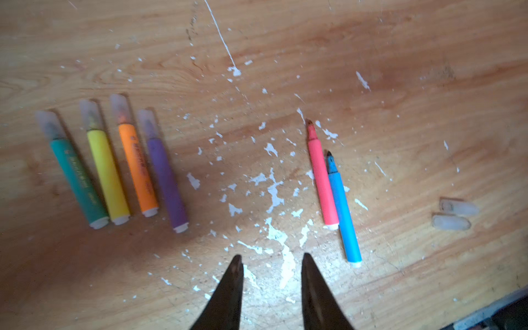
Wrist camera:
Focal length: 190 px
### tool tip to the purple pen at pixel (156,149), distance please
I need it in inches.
6.9 in.

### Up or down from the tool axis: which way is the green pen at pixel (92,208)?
Down.

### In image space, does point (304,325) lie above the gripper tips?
No.

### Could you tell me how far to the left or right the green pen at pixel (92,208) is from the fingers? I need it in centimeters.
17.6 cm to the left.

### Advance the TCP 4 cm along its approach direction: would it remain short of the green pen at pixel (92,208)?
Yes.

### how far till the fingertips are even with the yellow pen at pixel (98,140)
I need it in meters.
0.127 m.

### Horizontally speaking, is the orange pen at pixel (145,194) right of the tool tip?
No.

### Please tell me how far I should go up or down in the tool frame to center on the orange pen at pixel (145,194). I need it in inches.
1.2 in down.

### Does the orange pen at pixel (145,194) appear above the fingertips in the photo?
Yes.

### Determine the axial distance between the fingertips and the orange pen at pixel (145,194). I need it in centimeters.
9.8 cm.

